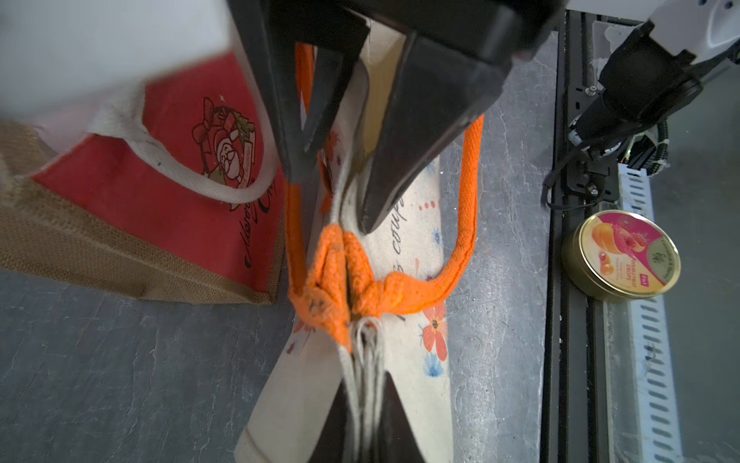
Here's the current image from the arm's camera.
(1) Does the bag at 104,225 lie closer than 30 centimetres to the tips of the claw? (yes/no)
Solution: yes
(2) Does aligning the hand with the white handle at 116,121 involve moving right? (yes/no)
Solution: no
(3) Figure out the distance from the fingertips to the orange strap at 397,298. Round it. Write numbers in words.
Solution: three centimetres
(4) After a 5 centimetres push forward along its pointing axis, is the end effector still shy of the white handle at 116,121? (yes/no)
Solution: yes
